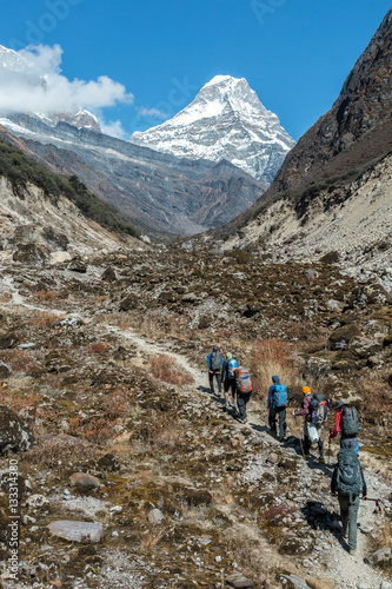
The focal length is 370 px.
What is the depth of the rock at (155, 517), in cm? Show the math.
Edge pixels: (155, 507), (155, 524)
Physical span: about 24.9 cm
Span in pixels = 524 - 507 = 17 px
Depth = focal length * physical span / span in pixels = 370 * 24.9 / 17 = 541.9 cm
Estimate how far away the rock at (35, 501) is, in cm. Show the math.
Edge pixels: (25, 503), (48, 500)
Physical span: about 32.1 cm
Span in pixels = sqrt((48 - 25)^2 + (503 - 500)^2) = 23 px
Depth = focal length * physical span / span in pixels = 370 * 32.1 / 23 = 516.4 cm
